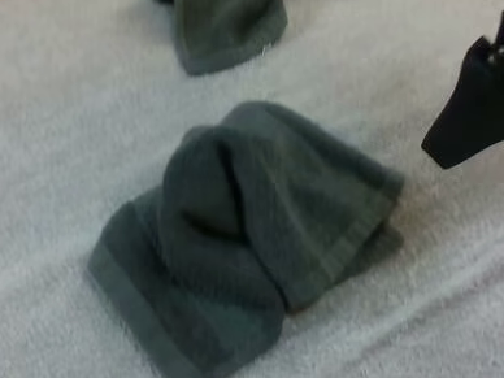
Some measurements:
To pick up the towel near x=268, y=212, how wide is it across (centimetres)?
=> Around 12.5 cm, I'd say.
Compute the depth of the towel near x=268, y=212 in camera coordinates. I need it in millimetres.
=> It's roughly 467 mm from the lens.
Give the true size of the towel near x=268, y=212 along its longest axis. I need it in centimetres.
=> It's about 18.9 cm long.
